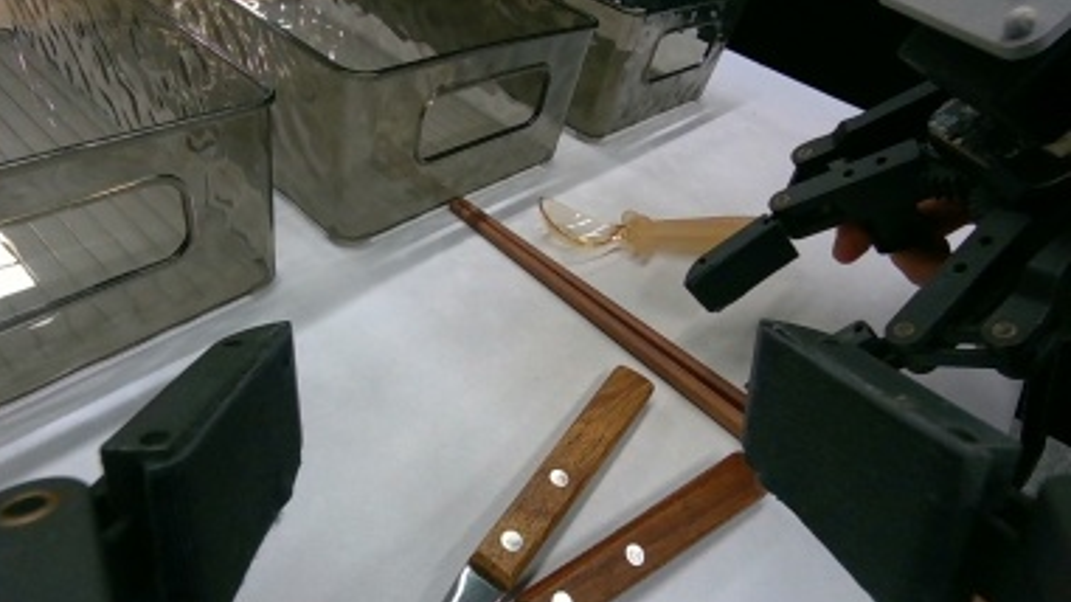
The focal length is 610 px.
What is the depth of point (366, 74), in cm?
20.8
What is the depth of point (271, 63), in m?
0.234
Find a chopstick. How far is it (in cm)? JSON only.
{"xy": [670, 361], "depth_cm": 24.2}
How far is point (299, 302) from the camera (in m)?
0.232
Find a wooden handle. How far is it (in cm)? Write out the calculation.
Position in the image: (513, 541)
Edges: (544, 463), (581, 489)
Span in pixels = √((581 − 544)² + (489 − 463)²) = 45 px
True span ≈ 1.3 cm
Distance from the camera = focal length × true span ÷ span in pixels = 610 × 1.3 ÷ 45 = 17.6 cm
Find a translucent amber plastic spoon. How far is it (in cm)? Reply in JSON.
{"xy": [676, 234], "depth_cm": 29.5}
